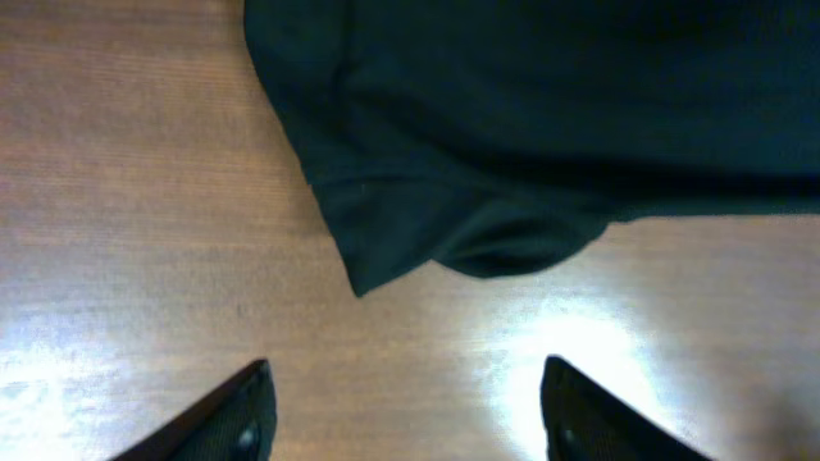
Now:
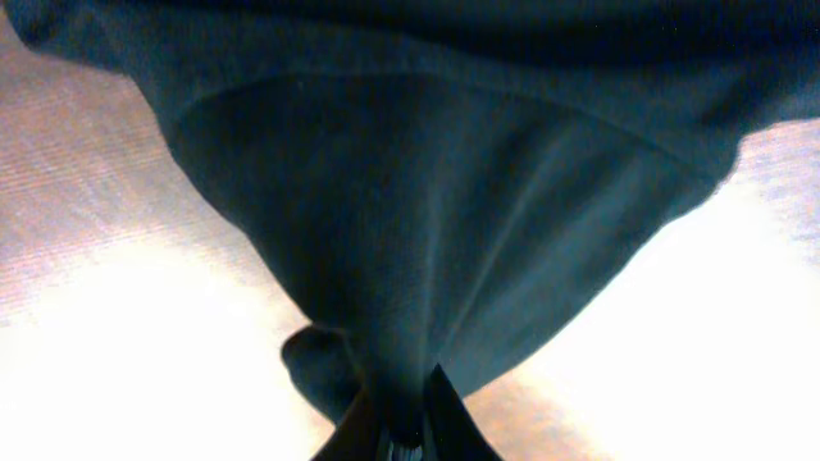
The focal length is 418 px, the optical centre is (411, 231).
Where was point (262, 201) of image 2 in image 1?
[334, 155]
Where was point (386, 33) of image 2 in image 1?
[436, 81]
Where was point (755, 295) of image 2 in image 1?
[636, 329]
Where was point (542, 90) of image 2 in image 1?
[517, 141]
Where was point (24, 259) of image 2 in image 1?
[158, 151]
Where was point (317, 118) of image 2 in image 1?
[383, 116]
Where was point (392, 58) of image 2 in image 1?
[436, 95]
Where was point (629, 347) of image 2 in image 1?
[546, 347]
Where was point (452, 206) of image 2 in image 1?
[449, 196]
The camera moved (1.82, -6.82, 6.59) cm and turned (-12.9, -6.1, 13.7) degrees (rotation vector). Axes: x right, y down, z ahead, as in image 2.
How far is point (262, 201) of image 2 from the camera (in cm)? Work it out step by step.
Match in image 1: (334, 155)
Lens distortion: small
Corrected for the turn = (334, 155) rotated by (12.9, 6.1, -13.7) degrees = (348, 72)
Parallax in y = 72 − 201 = -129 px
Pixels from centre = 72 − 231 = -159 px
Depth = (focal length × move down − pixels from centre × move ahead) / parallax = (418 × (-6.82) − (-159) × 6.59) / (-129) = (-2850.76 − (-1047.81)) / (-129) = -1802.95 / (-129) = 14.0 cm
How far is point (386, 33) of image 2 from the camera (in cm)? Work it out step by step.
Match in image 1: (436, 81)
Lens distortion: small
Corrected for the turn = (436, 81) rotated by (12.9, 6.1, -13.7) degrees = (433, -45)
Parallax in y = -45 − 33 = -78 px
Pixels from centre = -45 − 231 = -276 px
Depth = (focal length × move down − pixels from centre × move ahead) / parallax = (418 × (-6.82) − (-276) × 6.59) / (-78) = (-2850.76 − (-1818.84)) / (-78) = -1031.92 / (-78) = 13.2 cm
